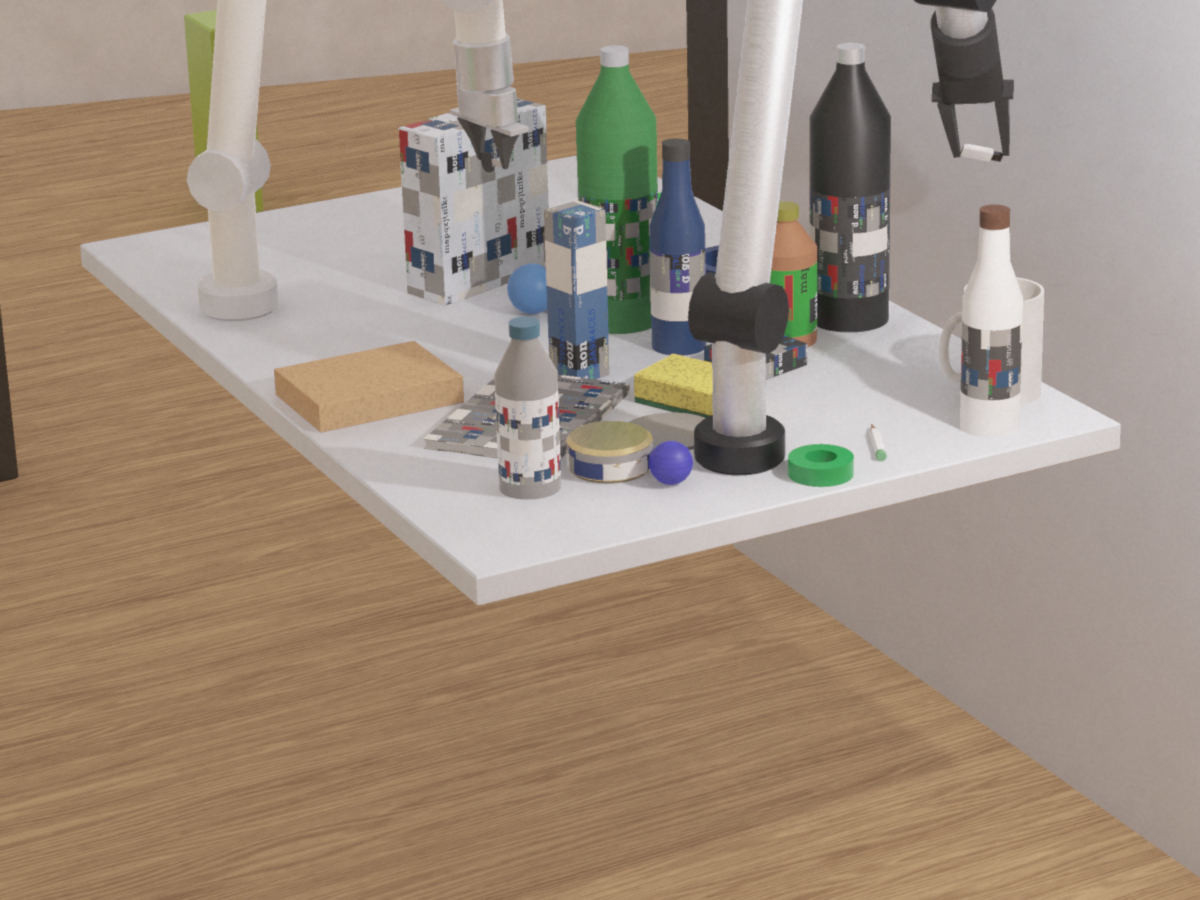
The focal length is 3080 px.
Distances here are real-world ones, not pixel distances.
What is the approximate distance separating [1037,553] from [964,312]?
66.4cm

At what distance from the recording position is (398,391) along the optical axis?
3178 mm

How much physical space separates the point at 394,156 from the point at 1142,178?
118.07 inches

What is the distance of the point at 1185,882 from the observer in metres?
3.482

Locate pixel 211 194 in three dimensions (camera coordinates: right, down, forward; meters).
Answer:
(-0.431, -0.283, 3.418)

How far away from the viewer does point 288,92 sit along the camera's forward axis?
6586mm

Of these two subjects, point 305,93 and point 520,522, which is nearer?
point 520,522

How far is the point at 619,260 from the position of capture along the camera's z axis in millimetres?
3364

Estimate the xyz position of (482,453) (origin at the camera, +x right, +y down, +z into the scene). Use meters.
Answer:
(-0.118, 0.004, 3.084)

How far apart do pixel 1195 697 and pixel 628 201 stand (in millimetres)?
839

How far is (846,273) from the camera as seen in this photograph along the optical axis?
11.013 ft

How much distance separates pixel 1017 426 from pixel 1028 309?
0.124 m

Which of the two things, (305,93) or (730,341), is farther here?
(305,93)

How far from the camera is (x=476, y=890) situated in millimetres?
3505

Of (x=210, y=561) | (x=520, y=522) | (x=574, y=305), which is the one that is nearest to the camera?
(x=520, y=522)

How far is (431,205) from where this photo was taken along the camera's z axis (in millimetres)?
3461

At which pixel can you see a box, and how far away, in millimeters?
[471, 206], 3485 millimeters

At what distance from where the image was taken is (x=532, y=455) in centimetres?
296.2
